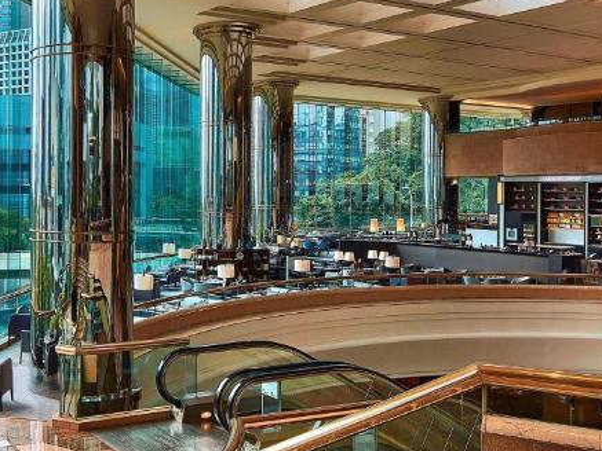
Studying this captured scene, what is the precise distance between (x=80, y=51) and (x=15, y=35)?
579cm

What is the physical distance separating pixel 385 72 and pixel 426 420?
18.4 m

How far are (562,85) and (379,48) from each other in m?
8.44

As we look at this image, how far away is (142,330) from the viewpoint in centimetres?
1015

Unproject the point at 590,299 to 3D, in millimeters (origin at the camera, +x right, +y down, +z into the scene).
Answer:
(5403, 1393, 16945)

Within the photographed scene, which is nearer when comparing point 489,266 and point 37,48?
point 37,48

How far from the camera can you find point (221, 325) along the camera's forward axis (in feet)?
39.6

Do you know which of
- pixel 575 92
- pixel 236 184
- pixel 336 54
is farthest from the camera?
pixel 575 92

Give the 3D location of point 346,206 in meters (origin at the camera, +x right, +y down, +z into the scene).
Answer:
(1.59, -0.68, 31.47)

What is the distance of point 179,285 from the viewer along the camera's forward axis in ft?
45.9

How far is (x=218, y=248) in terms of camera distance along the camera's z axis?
1551cm

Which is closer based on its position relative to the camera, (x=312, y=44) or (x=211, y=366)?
(x=211, y=366)

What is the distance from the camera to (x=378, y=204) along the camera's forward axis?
32.1 metres

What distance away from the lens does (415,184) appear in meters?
32.5

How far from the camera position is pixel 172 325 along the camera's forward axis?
428 inches

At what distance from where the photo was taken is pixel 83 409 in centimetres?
756

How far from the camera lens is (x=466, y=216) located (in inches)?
1273

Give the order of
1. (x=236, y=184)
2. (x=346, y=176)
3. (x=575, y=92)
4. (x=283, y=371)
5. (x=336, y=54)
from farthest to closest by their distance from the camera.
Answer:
1. (x=346, y=176)
2. (x=575, y=92)
3. (x=336, y=54)
4. (x=236, y=184)
5. (x=283, y=371)

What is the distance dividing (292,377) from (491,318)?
9784 mm

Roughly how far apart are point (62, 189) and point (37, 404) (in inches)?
104

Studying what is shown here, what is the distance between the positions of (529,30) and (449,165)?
1132cm

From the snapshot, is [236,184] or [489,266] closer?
[236,184]

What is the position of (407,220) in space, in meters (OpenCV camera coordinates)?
(3.93, -0.19, 32.97)
